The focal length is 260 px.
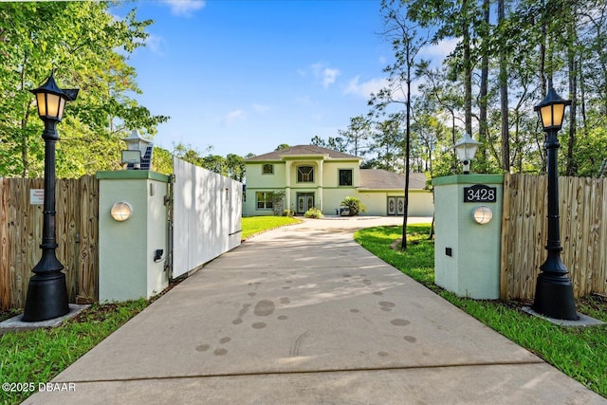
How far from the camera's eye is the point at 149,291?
12.5 feet

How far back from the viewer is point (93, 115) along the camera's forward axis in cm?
725

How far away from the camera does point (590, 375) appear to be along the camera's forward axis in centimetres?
206

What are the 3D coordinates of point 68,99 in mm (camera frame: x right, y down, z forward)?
(-3146, -1385, 3459)

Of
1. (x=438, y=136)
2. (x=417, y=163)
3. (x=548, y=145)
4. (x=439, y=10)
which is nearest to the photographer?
(x=548, y=145)

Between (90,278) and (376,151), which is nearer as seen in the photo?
(90,278)

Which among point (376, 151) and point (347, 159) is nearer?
point (347, 159)

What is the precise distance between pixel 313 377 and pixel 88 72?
1162cm

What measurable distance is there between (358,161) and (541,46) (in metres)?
16.2

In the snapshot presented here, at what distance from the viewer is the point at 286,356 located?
233 centimetres

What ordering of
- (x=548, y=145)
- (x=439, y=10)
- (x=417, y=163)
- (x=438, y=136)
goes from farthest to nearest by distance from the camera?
(x=417, y=163)
(x=438, y=136)
(x=439, y=10)
(x=548, y=145)

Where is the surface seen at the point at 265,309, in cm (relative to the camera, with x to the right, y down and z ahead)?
(-51, 141, 340)

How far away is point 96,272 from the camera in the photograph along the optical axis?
374 cm

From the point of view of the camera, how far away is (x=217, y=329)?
2.85 meters

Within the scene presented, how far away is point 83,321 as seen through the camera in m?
3.15

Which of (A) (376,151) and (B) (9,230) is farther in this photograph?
(A) (376,151)

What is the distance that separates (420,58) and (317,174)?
16310mm

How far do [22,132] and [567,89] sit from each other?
2356 centimetres

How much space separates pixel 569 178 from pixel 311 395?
4.72 meters

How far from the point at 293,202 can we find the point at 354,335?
21.8 meters

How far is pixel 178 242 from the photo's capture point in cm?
448

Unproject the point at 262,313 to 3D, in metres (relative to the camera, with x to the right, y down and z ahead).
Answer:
(-0.52, 1.41, 3.28)

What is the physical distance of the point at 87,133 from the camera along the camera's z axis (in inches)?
354
